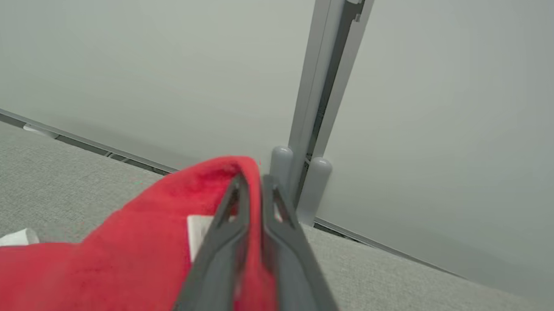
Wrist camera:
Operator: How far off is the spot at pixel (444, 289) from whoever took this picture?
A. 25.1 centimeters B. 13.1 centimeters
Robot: A.
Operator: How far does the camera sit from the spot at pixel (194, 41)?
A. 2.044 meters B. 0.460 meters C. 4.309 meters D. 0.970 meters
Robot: B.
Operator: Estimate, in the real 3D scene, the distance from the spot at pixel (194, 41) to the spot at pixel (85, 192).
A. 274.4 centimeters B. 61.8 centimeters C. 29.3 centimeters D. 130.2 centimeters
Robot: C.
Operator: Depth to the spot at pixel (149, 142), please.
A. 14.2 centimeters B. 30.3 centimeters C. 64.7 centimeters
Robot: C.
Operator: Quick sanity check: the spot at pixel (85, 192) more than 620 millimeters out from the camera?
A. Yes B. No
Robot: B.
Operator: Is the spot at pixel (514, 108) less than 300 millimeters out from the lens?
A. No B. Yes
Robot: A.
